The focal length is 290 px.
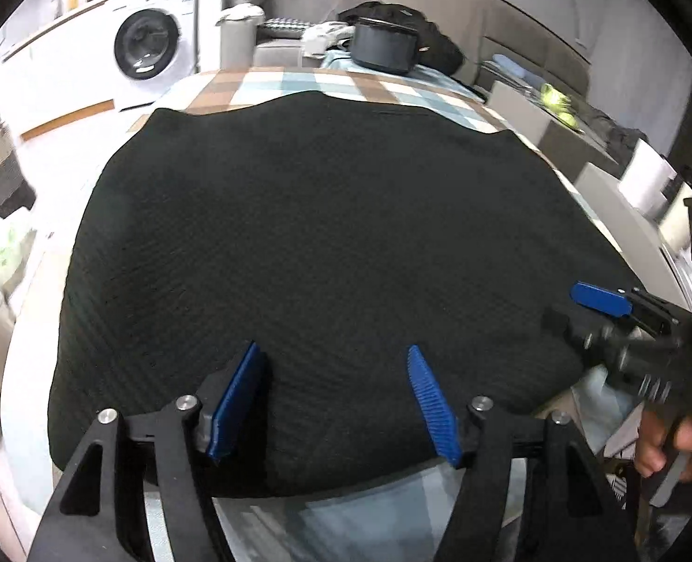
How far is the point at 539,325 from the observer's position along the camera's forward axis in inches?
7.08

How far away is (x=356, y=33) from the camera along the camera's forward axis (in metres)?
0.926

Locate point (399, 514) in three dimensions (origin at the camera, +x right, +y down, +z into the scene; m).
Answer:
(0.033, 0.137, 0.126)

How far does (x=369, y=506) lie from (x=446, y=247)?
19.6 centimetres

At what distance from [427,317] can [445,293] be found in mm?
27

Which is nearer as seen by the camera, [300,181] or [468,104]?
[300,181]

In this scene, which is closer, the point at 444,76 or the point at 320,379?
the point at 320,379

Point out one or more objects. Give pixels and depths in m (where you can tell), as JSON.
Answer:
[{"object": "white washing machine", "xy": [149, 48]}, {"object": "black textured garment", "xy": [324, 259]}, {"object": "dark bag", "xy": [436, 44], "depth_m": 1.359}, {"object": "checked cloth", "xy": [268, 83], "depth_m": 0.472}, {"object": "black pot", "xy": [382, 46], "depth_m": 0.931}]

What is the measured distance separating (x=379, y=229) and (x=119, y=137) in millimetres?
413

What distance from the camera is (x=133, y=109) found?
1367 millimetres

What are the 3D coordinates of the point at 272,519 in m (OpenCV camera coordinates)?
(-0.038, 0.130, 0.113)

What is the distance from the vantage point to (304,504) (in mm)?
123

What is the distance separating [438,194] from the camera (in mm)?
271

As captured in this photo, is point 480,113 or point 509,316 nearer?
point 509,316

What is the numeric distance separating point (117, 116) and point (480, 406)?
2378mm

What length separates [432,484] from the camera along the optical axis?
0.458 ft

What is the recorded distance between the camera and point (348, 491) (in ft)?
0.433

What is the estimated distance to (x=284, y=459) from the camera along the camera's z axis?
0.378ft
